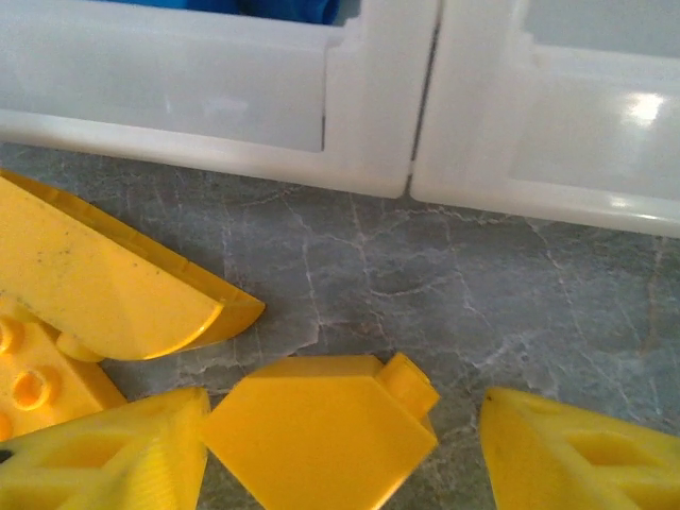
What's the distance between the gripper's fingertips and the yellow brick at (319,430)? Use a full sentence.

The yellow brick at (319,430) sits 2.4 cm from the gripper's fingertips.

